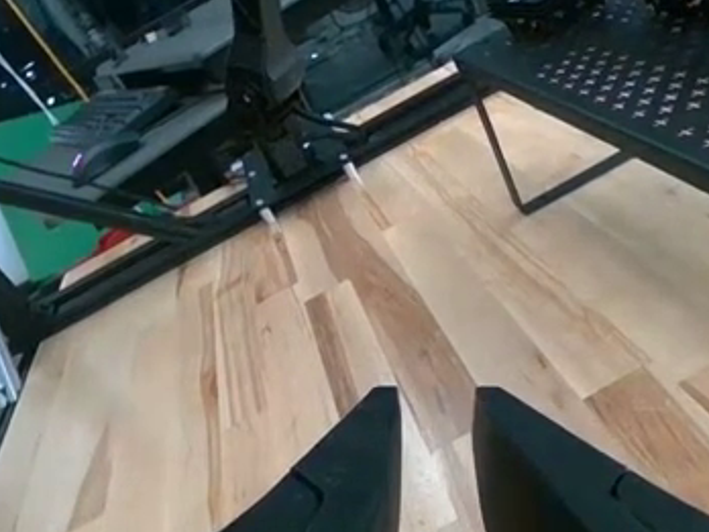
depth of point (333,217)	690mm
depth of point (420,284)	514mm
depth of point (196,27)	1310mm
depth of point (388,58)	4279mm
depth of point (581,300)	415mm
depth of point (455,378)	410mm
